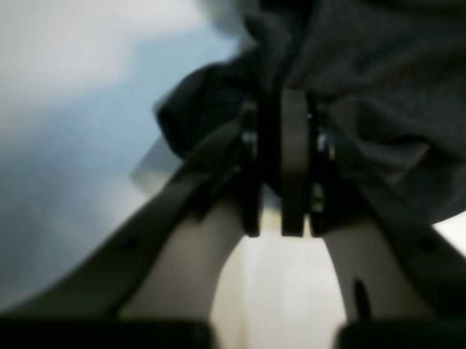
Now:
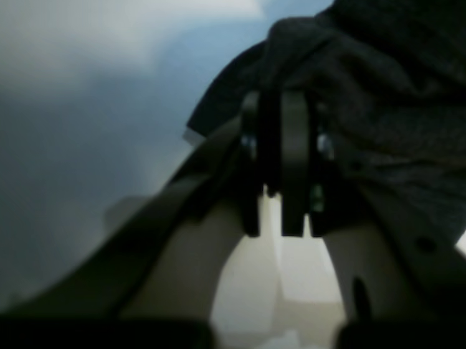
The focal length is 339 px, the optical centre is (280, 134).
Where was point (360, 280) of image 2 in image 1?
on the gripper
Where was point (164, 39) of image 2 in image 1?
out of view
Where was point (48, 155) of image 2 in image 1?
out of view
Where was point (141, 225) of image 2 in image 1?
on the gripper
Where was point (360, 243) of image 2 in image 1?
on the gripper
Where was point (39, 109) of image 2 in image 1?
out of view
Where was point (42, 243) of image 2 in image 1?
out of view
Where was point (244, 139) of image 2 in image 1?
on the gripper
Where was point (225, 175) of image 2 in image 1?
on the gripper
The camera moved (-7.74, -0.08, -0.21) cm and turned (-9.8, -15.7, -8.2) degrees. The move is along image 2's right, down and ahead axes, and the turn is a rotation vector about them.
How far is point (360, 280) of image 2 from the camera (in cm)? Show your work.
Same point in image 1: it moves with the camera, so can't triangulate
Depth ≈ 7.7 cm
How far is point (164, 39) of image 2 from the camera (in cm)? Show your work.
Same point in image 1: out of view, so can't triangulate
Depth ≈ 16.1 cm
